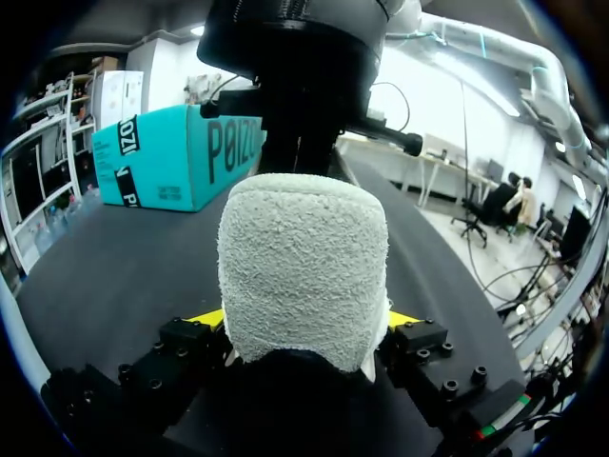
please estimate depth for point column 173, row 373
Depth: 46 millimetres.
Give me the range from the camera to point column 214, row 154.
Maybe 283 millimetres.
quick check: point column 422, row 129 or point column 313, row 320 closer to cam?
Point column 313, row 320, it seems.
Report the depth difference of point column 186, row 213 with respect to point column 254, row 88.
Roughly 166 millimetres farther from the camera.
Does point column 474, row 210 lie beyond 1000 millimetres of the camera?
Yep.
